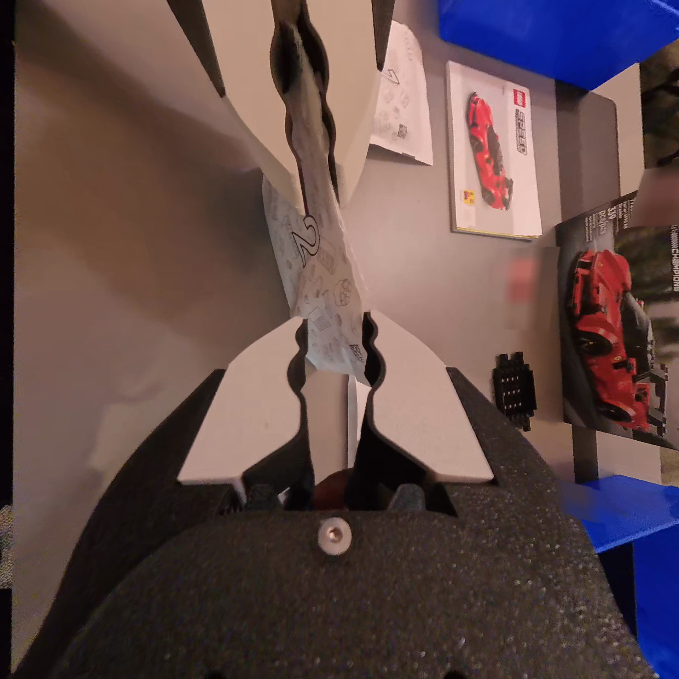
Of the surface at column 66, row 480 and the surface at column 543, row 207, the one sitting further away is the surface at column 543, row 207.
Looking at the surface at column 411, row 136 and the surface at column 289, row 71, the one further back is the surface at column 411, row 136.
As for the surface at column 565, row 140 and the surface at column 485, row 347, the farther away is the surface at column 565, row 140.
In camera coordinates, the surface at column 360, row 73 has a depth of 12.1 centimetres.
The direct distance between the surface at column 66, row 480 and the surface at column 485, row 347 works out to 40.2 centimetres.
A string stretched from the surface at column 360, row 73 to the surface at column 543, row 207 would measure 36.7 centimetres.
